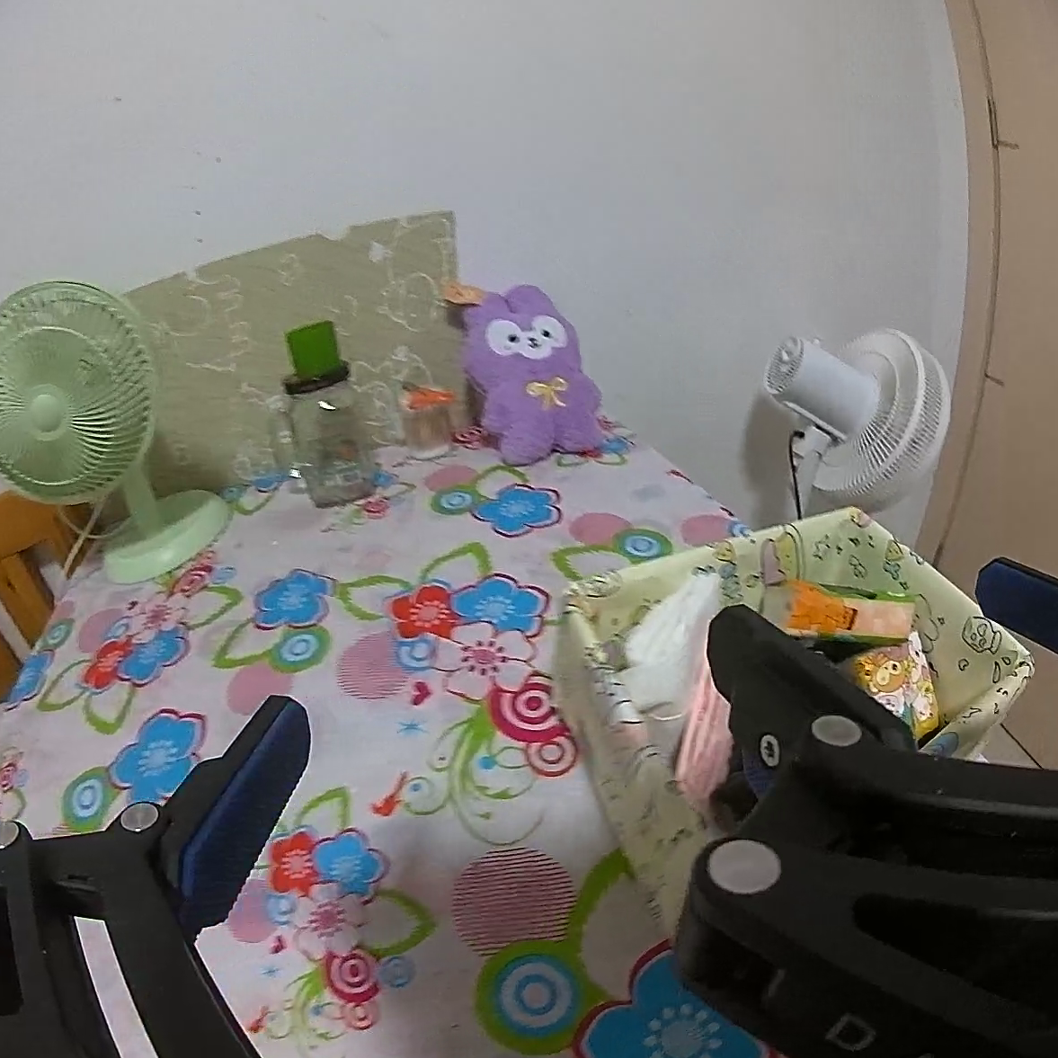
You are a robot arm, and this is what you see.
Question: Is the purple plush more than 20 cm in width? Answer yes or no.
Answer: no

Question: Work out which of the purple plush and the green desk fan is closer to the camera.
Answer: green desk fan

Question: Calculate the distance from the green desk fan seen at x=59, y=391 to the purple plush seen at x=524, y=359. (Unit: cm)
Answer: 46.8

